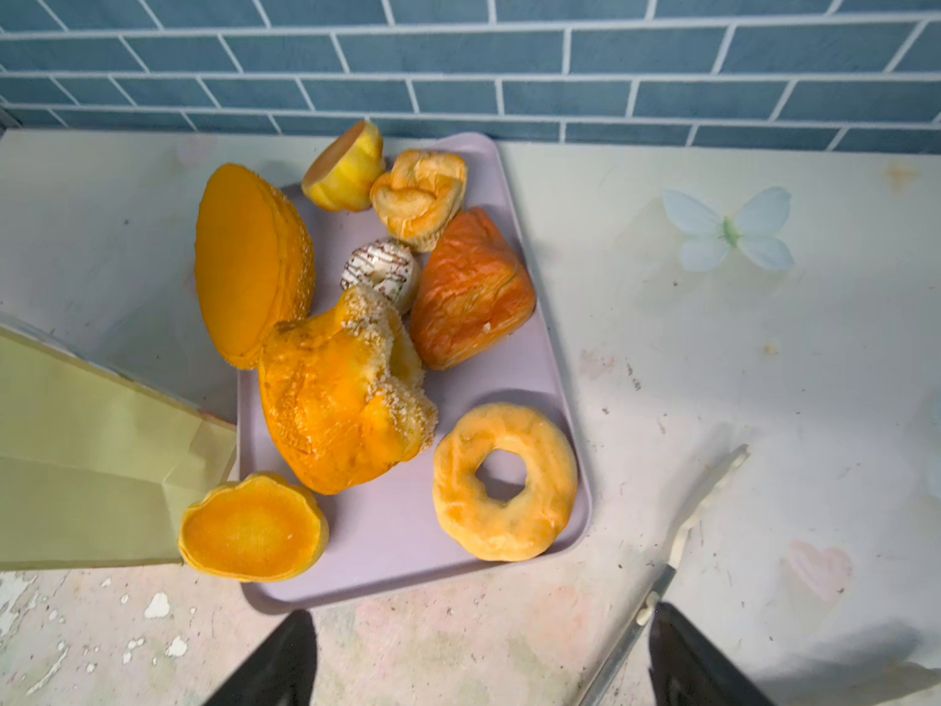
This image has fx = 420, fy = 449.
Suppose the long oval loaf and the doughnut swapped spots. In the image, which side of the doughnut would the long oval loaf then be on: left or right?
right

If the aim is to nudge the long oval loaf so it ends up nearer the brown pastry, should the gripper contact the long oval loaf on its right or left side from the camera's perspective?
left

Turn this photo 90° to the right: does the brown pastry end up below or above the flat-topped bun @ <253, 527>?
below

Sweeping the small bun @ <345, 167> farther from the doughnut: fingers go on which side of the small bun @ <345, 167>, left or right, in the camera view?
right

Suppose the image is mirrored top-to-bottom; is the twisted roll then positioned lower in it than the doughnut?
yes

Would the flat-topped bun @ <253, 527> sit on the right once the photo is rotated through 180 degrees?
yes

